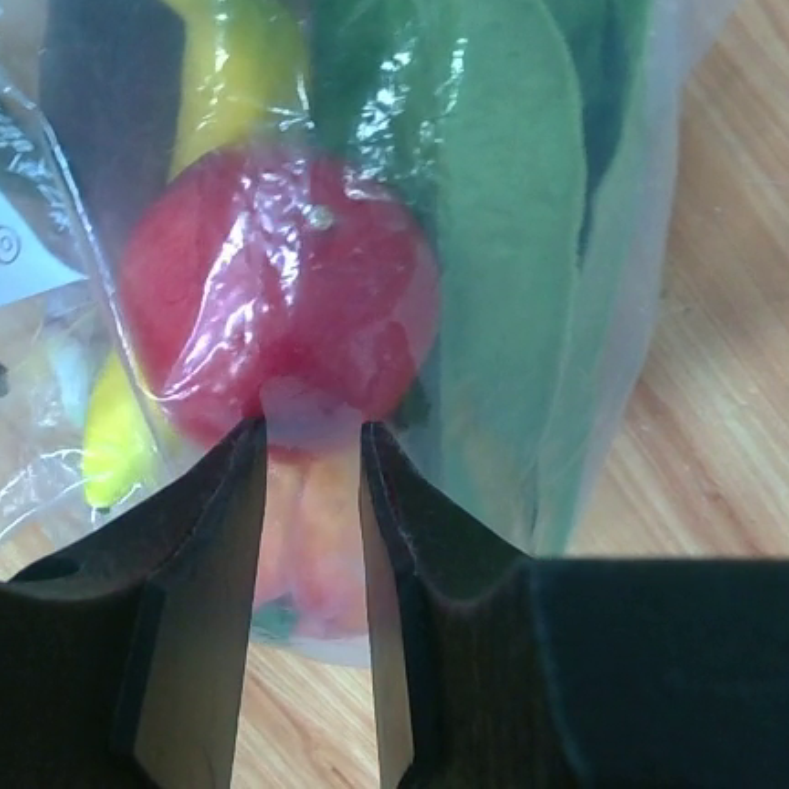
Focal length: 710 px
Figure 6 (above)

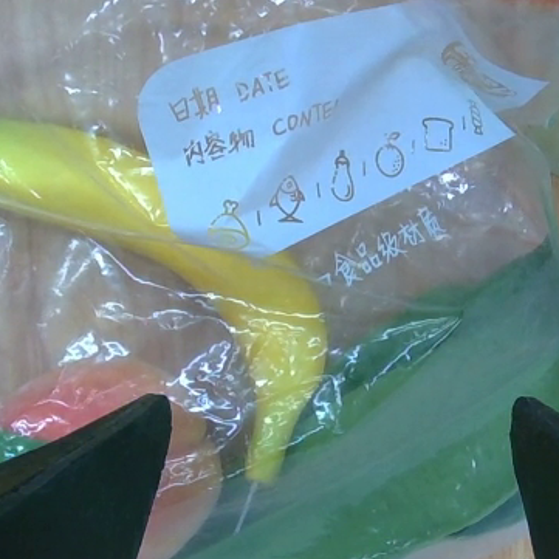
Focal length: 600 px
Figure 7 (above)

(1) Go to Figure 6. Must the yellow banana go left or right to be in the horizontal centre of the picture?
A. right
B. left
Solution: A
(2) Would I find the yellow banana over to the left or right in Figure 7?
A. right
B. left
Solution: B
